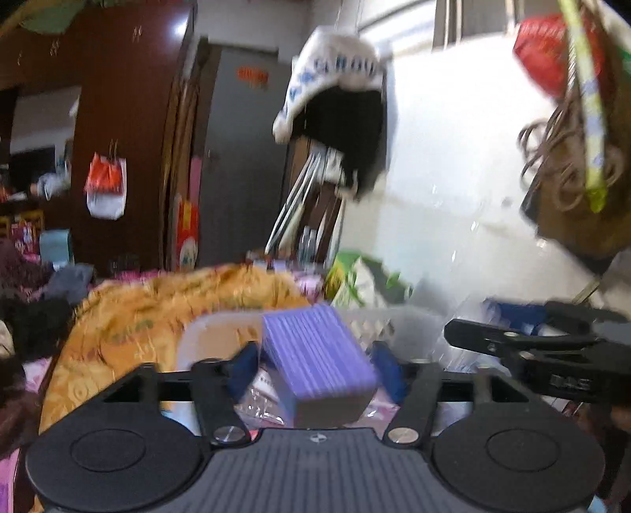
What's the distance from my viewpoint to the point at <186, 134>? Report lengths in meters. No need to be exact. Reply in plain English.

The depth of the point at <186, 134> is 2.1m.

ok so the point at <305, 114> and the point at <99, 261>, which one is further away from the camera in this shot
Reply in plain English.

In this photo, of the point at <305, 114> and the point at <99, 261>, the more distant one is the point at <99, 261>.

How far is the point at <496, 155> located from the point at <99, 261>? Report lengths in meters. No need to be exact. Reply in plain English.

The segment joining the point at <496, 155> and the point at <99, 261> has a length of 2.5m.

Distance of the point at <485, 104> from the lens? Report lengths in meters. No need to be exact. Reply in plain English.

From the lens, the point at <485, 104> is about 0.7m away.

